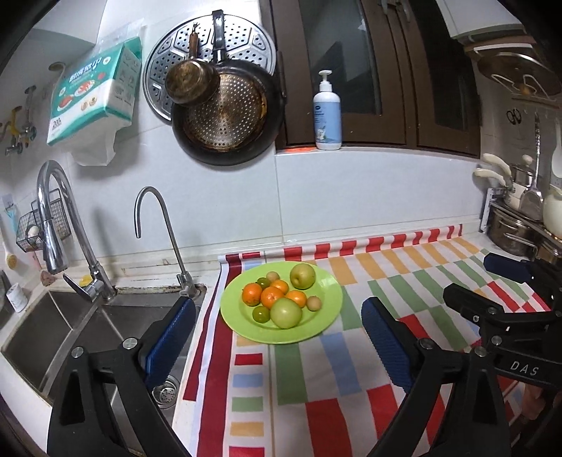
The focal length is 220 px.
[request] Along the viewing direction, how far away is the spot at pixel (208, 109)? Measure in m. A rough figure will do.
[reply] ~0.33 m
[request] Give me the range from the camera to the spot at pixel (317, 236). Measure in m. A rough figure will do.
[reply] ~0.51 m
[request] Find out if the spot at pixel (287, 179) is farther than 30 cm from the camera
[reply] Yes
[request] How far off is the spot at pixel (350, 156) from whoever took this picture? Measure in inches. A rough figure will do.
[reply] ~17 in
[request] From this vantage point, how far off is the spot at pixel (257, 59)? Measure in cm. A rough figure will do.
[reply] ~32 cm
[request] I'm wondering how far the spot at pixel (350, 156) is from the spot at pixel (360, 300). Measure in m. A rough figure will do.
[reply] ~0.30 m
